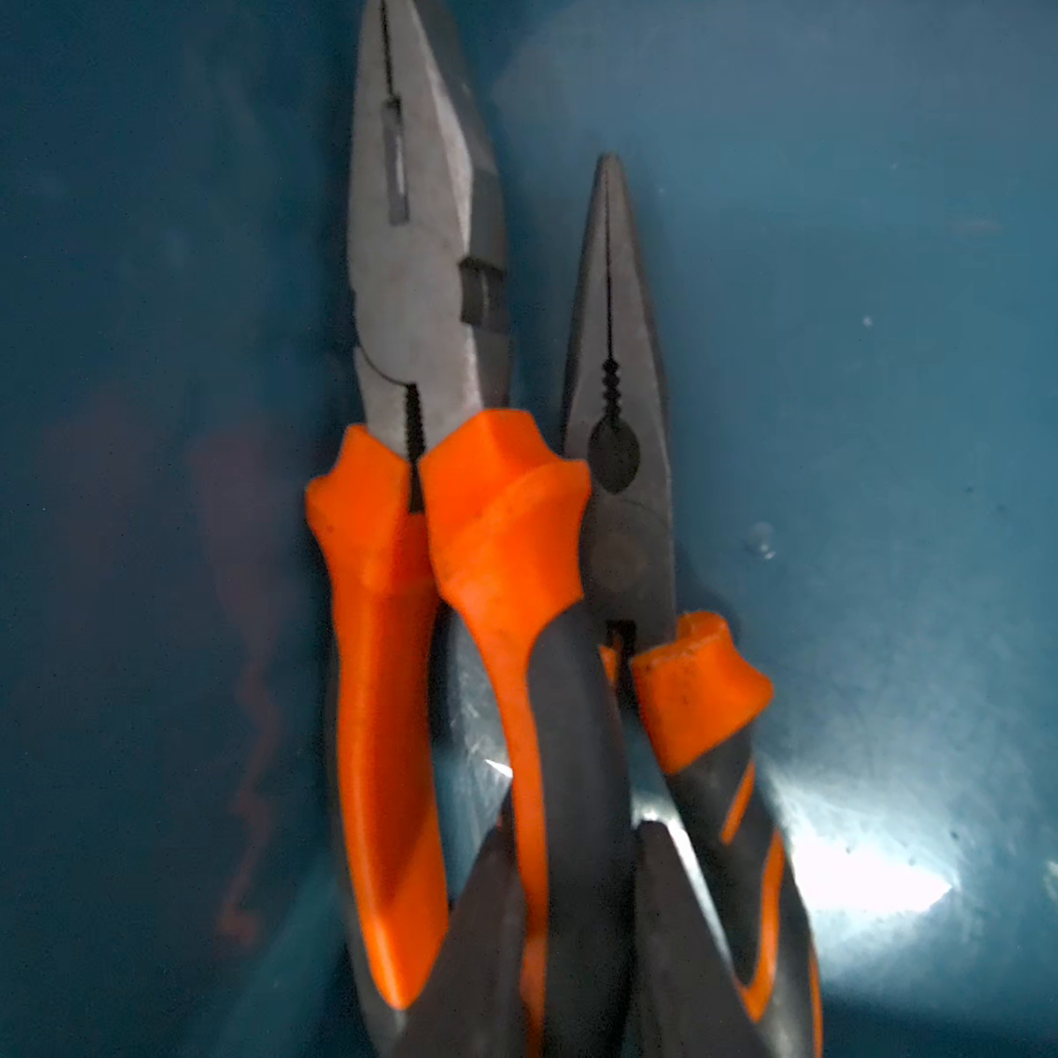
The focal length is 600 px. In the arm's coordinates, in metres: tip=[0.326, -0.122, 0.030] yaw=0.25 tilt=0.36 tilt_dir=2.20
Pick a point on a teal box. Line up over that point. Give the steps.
Teal box: pixel (985, 459)
Spot straight below the gripper: (558, 857)
Gap right in the image ≈ 0.067 m
Gap up in the image ≈ 0.058 m
Image right, in the arm's axes = (cos(yaw), sin(yaw)) = (cos(0.25), sin(0.25)) = (0.969, 0.247)
Image up, in the arm's axes = (-sin(yaw), cos(yaw)) = (-0.247, 0.969)
Move = gap right × image right + gap up × image up = 0.067 × (0.969, 0.247) + 0.058 × (-0.247, 0.969) = (0.051, 0.073) m
New position = tip + move = (0.326, -0.122) + (0.051, 0.073) = (0.377, -0.049) m
Length of the move = √(0.051² + 0.073²) = 0.089 m
Lined up already (within 0.02 m)? 0.089 ≥ 0.02, so no
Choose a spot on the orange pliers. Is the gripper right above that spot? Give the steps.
Orange pliers: pixel (425, 273)
Spot straight below the gripper: (558, 857)
Gap right in the image ≈ -0.017 m
Gap up in the image ≈ 0.084 m
Image right, in the arm's axes = (cos(yaw), sin(yaw)) = (cos(0.25), sin(0.25)) = (0.969, 0.247)
Image up, in the arm's axes = (-sin(yaw), cos(yaw)) = (-0.247, 0.969)
Move = gap right × image right + gap up × image up = -0.017 × (0.969, 0.247) + 0.084 × (-0.247, 0.969) = (-0.037, 0.077) m
New position = tip + move = (0.326, -0.122) + (-0.037, 0.077) = (0.289, -0.045) m
Length of the move = √((-0.037)² + 0.077²) = 0.085 m
Lined up (within 0.02 m)? 0.085 ≥ 0.02, so no
